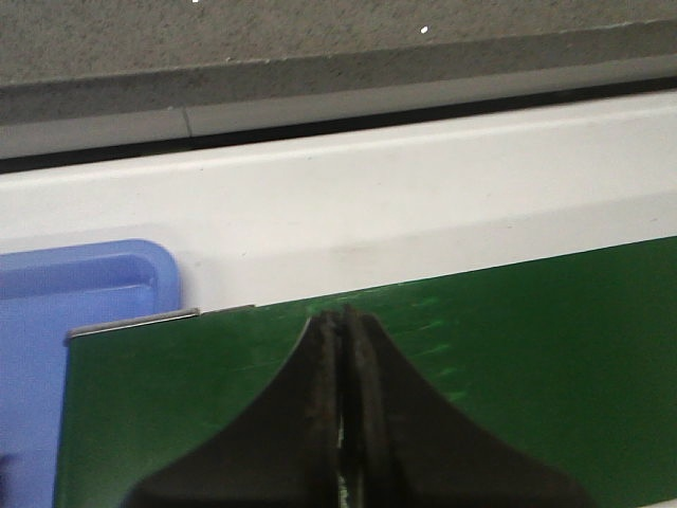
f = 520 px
- the spot at (658, 253) camera distance: 34 centimeters.
- the spot at (628, 181) depth from viewpoint: 46 centimeters.
- the spot at (222, 251) depth from viewpoint: 41 centimeters.
